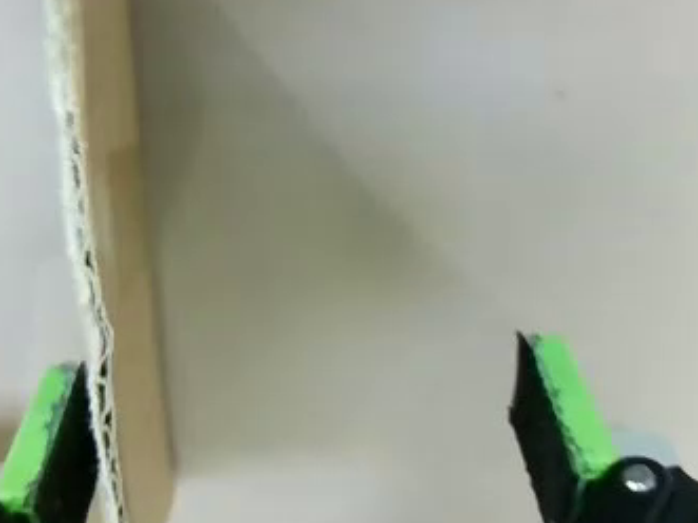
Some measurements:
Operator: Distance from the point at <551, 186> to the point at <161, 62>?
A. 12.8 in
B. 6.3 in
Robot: B. 6.3 in
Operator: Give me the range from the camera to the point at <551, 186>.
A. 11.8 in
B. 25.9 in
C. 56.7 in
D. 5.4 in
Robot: A. 11.8 in
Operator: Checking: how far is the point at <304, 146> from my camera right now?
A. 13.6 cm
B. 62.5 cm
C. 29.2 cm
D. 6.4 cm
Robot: C. 29.2 cm
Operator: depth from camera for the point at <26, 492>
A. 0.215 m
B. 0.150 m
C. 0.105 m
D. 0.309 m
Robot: C. 0.105 m
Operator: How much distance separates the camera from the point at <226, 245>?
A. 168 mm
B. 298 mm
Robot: B. 298 mm
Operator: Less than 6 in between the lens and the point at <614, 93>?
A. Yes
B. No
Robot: B. No
